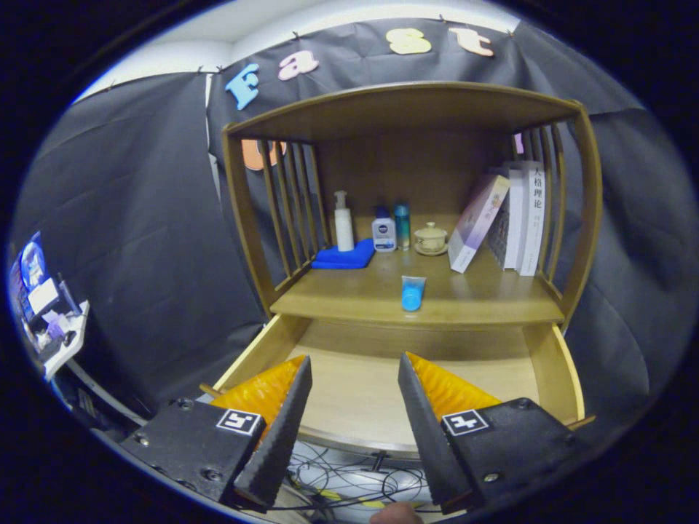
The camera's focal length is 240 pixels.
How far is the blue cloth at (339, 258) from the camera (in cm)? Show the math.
Physical size ≈ 16.7 cm
Edge pixels: (311, 265), (374, 250)
Size in the image = √((374 − 311)² + (265 − 250)²) = 65 px
Distance from the camera = focal length × physical size ÷ size in the image = 240 × 16.7 ÷ 65 = 61.7 cm
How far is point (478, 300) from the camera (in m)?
0.364
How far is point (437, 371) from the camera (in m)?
0.114
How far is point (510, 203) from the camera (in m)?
0.382
